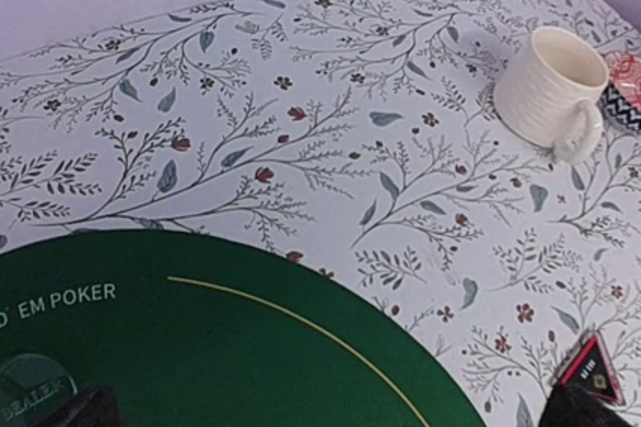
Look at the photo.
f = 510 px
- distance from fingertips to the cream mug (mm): 413
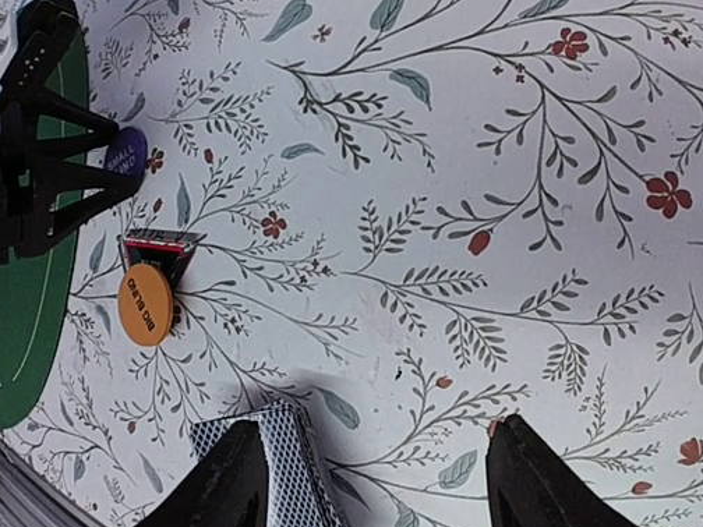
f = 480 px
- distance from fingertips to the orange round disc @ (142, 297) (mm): 209
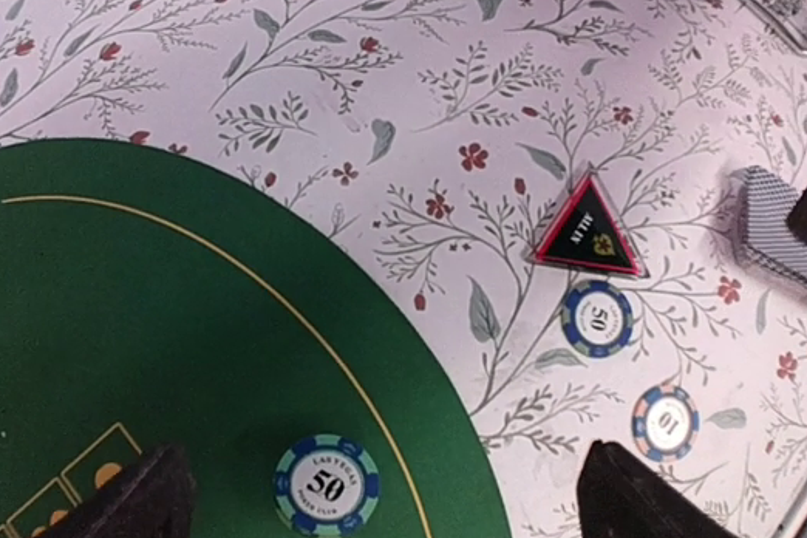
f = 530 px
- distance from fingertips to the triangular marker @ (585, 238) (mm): 195
